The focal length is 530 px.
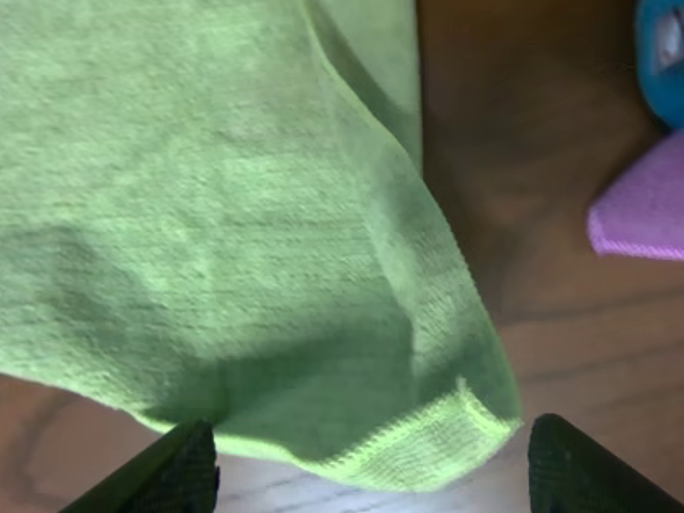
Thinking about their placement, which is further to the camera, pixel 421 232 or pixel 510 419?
pixel 421 232

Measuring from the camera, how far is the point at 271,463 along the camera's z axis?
9.20 inches

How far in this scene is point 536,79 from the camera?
8.41 inches

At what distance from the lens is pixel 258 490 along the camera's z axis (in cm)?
23.4

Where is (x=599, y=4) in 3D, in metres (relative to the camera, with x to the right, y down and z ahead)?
(0.104, -0.102, 0.209)

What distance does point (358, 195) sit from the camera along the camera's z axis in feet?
0.70

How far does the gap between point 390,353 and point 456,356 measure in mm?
51

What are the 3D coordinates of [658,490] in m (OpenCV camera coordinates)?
(0.040, 0.030, 0.064)

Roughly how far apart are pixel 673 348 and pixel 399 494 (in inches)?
5.00

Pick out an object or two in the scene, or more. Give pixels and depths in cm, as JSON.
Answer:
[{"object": "tabletop", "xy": [632, 378], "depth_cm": 20.6}]

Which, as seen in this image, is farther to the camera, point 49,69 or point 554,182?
point 49,69

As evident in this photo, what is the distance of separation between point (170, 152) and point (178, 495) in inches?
7.40

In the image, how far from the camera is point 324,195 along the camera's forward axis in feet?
0.75

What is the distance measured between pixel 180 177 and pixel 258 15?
79 mm

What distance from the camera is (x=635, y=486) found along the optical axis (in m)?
0.07

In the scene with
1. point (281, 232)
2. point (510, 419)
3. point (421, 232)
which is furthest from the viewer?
point (281, 232)

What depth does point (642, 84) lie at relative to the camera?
0.20 metres

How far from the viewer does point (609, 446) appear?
0.683 ft
